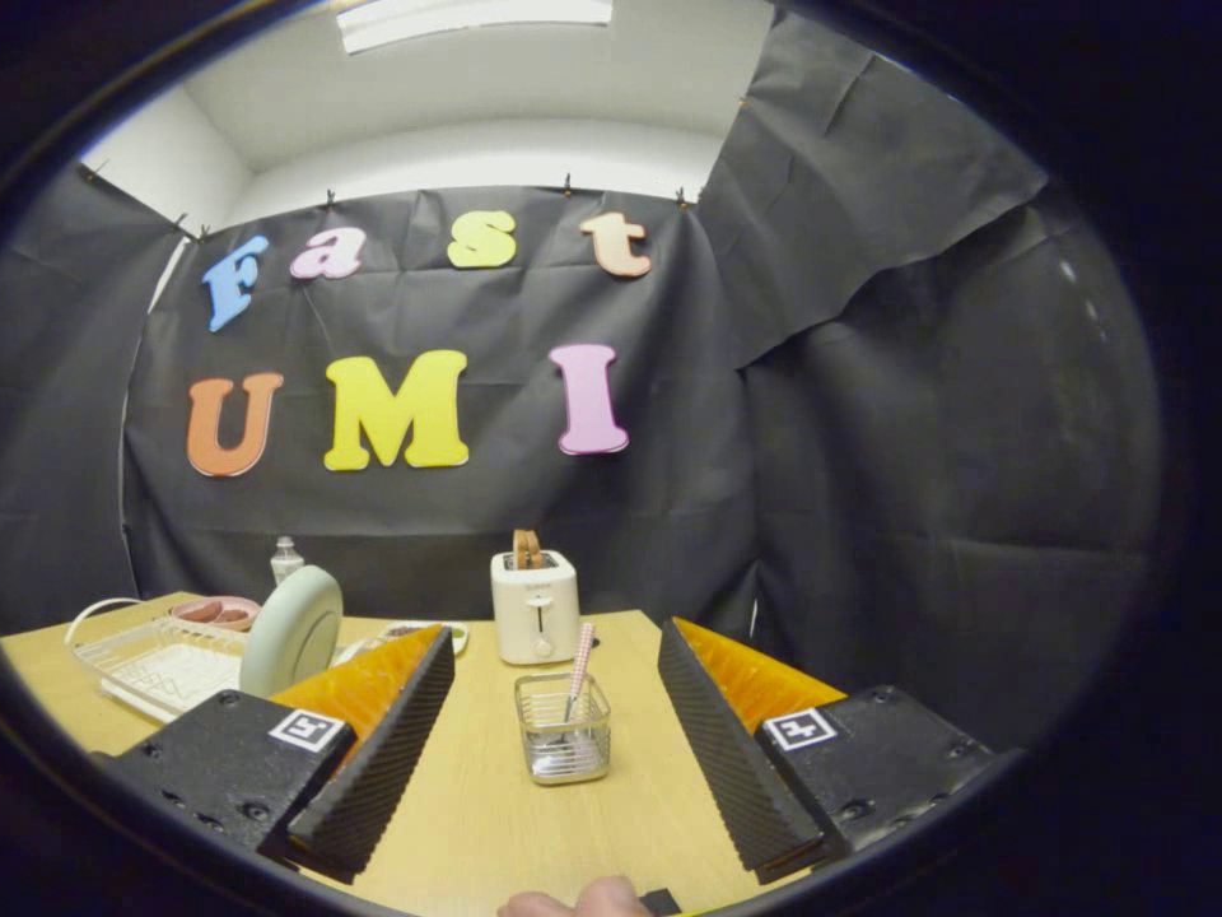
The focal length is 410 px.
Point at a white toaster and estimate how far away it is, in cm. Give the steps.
Position in the image: (535, 594)
Edge pixels: (494, 610), (578, 603)
Apparent size = sqrt((578 - 494)**2 + (610 - 603)**2) = 84 px
True size ~ 11.8 cm
Distance from the camera = focal length * true size / apparent size = 410 * 11.8 / 84 = 57.6 cm
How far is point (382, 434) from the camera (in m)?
0.89
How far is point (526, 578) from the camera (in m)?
0.54
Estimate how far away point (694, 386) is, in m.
0.98
